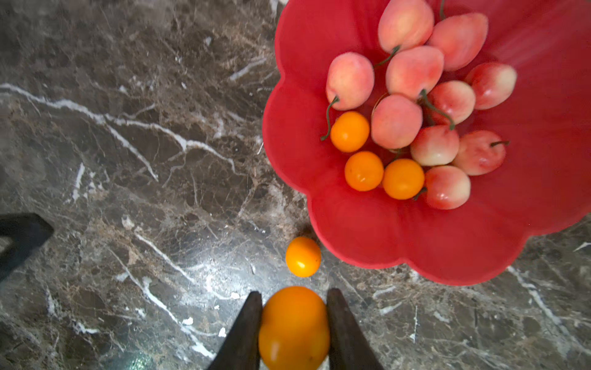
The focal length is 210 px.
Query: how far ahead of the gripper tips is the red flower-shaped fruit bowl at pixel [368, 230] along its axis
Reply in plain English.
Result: Measured along the approach axis, the fingertips are short of the red flower-shaped fruit bowl at pixel [368, 230] by 7.8 centimeters.
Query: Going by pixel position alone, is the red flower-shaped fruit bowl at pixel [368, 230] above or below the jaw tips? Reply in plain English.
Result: The red flower-shaped fruit bowl at pixel [368, 230] appears above the jaw tips in the photo.
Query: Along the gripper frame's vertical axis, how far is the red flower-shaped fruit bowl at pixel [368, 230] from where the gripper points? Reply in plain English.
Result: For the arm to point straight at the red flower-shaped fruit bowl at pixel [368, 230], its up/down shift in gripper coordinates is 2.3 centimeters down.
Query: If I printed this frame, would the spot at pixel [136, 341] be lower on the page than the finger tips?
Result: Yep.
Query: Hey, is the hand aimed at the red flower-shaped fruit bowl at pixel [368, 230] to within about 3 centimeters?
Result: nope
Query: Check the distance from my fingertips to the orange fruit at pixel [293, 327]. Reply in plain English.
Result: Measured from the fingertips, the orange fruit at pixel [293, 327] is 1.7 centimeters away.
